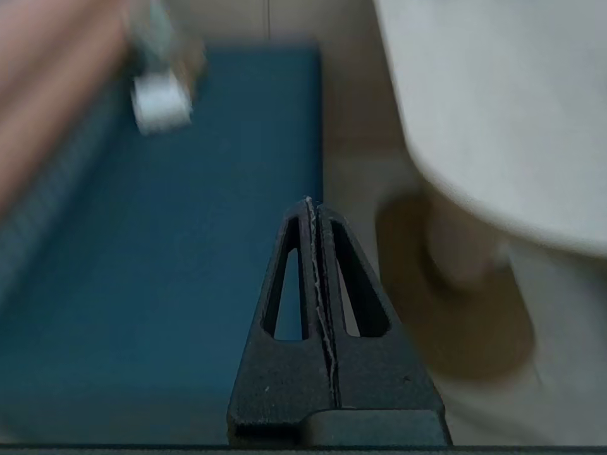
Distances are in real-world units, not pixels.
Point column 475, row 313 and point column 593, row 388 are 287 millimetres apart.
The estimated depth of point column 270, row 38 from the camera is 1453 millimetres.
Looking through the camera, point column 475, row 313 is about 1123 millimetres away.
